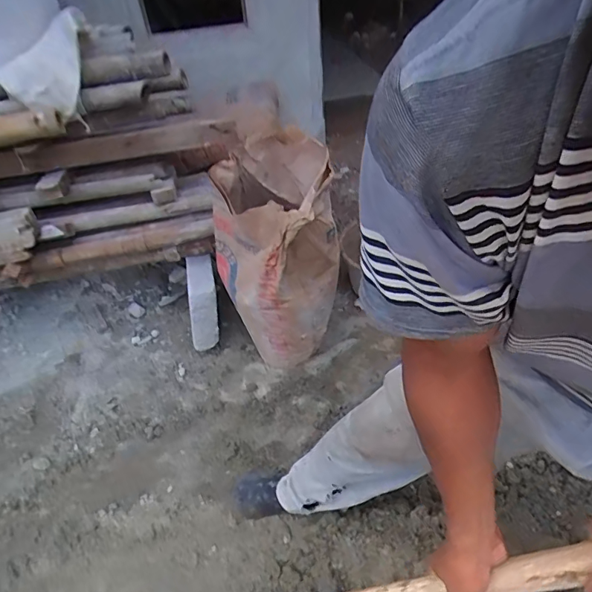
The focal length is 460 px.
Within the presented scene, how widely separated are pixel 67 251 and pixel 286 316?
1.918 ft

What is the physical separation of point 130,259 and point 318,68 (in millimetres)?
1057

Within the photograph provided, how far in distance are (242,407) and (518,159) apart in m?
1.093

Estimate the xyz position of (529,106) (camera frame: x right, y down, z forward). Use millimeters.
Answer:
(97, -78, 189)

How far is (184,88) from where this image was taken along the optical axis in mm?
1185

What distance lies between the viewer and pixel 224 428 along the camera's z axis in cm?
116.2

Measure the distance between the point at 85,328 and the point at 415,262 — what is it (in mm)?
1294

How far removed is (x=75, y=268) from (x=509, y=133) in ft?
3.967

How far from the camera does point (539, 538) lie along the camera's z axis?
89.1cm

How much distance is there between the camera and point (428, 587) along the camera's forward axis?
1.893 feet

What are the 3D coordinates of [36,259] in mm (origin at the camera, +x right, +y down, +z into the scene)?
(-632, -89, 1109)

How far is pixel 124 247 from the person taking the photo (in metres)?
1.227

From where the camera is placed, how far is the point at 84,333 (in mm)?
1351

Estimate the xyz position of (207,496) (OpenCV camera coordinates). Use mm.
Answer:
(-202, 455, 1035)

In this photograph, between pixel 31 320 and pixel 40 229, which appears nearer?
pixel 40 229

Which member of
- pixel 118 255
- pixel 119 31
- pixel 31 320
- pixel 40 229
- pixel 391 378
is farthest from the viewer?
pixel 31 320

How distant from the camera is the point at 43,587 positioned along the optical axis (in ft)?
3.046

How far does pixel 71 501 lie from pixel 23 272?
0.558 meters

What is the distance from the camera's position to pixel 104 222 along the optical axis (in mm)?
1198

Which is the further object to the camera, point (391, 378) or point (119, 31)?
point (119, 31)

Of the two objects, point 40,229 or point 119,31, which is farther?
point 40,229

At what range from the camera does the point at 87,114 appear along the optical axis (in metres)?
1.034

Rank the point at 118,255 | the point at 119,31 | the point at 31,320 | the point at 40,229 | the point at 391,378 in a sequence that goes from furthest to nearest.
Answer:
the point at 31,320, the point at 118,255, the point at 40,229, the point at 119,31, the point at 391,378
